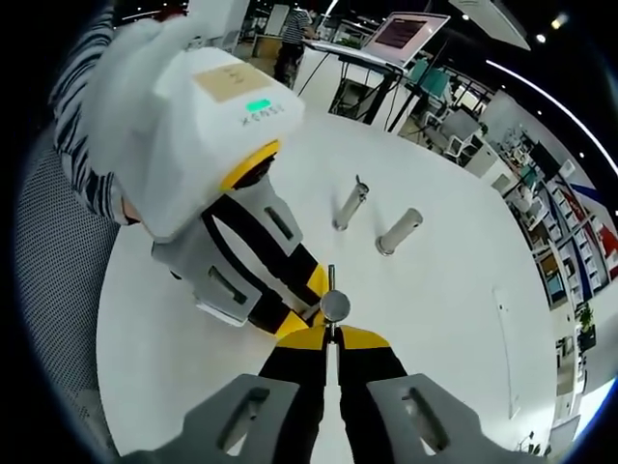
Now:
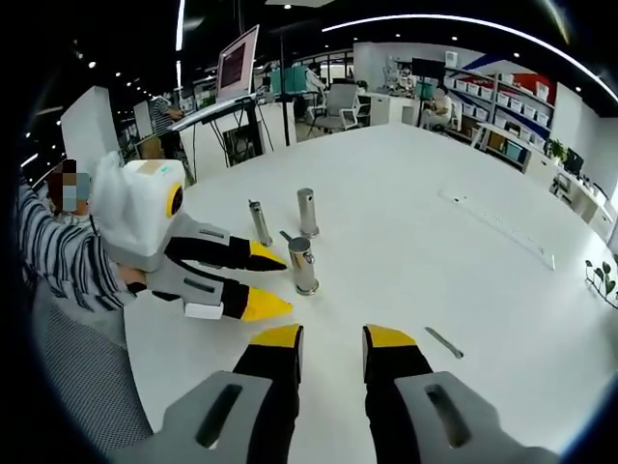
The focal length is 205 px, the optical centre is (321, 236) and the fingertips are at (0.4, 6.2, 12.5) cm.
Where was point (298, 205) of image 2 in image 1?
[398, 220]
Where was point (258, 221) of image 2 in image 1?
[354, 208]
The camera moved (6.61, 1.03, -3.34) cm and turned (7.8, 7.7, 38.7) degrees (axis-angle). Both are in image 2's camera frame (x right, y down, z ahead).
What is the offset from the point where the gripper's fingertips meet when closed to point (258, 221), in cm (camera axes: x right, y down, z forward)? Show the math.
Match in image 1: (354, 208)
Lens distortion: small
Corrected for the turn = (354, 208) rotated by (-7.8, -7.7, -38.7) degrees = (313, 229)
Disparity in x = 313 − 258 = 55 px
Pixels from centre = 313 − 321 = -8 px
Depth = (focal length × move right − pixels from centre × move ahead) / disparity = (205 × 6.61 − (-8) × (-3.34)) / 55 = (1355.05 − 26.72) / 55 = 1328.33 / 55 = 24.2 cm
Right of the camera ≈ -7.8 cm
Down from the camera ≈ -1.8 cm
From the fingertips = (right, down, depth) − fingertips = (-7.8, -1.8, 24.2) − (0.4, 6.2, 12.5) = (-8.2, -8.0, 11.7) cm
Between the fingers? no
